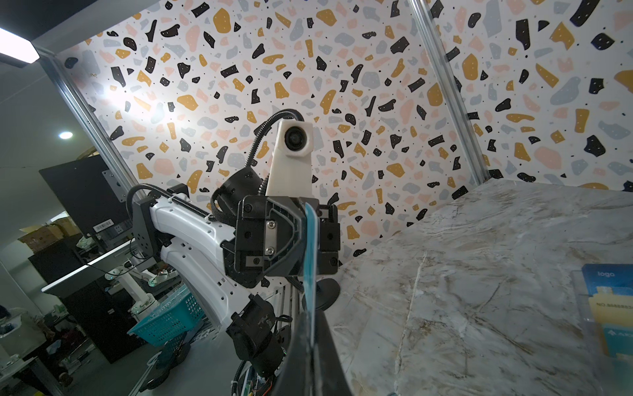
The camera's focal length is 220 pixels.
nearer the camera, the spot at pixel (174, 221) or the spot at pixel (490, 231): spot at pixel (174, 221)
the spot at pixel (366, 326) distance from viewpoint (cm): 45
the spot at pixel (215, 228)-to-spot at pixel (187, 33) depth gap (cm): 32
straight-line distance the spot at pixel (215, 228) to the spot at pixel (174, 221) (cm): 8
